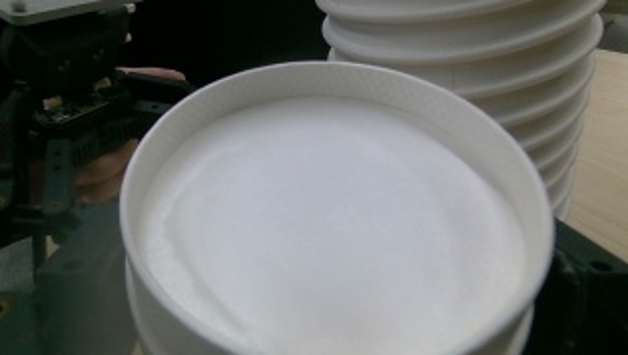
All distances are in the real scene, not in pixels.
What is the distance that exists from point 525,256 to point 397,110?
3.7 cm

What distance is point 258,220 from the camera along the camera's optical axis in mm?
74

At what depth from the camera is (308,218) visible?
0.245ft

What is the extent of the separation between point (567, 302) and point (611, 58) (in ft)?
1.625

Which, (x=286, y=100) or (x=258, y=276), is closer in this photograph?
(x=258, y=276)

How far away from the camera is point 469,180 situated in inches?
3.21

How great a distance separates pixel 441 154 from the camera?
0.280 feet

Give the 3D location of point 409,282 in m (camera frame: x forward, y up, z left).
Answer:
(0.067, -0.016, -0.014)

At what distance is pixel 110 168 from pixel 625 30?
2.284 metres

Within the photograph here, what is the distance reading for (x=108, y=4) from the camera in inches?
7.36

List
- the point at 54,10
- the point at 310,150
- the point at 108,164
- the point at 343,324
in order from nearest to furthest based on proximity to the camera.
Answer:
1. the point at 343,324
2. the point at 310,150
3. the point at 54,10
4. the point at 108,164

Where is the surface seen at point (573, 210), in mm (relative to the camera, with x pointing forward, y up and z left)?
(315, -23, -177)

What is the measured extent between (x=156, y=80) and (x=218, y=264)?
0.192 m

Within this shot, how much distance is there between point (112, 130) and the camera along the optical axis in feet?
0.704

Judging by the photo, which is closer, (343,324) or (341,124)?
(343,324)

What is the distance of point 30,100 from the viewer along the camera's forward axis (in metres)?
0.195

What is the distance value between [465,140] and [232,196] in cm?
4.6

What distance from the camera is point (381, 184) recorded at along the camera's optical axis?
81mm

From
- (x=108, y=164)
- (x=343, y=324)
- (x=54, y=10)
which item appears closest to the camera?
(x=343, y=324)

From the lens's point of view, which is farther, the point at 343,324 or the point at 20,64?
the point at 20,64

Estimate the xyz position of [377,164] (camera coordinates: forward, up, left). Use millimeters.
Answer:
(84, 2, -12)

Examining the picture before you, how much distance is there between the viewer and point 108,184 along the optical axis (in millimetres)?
225
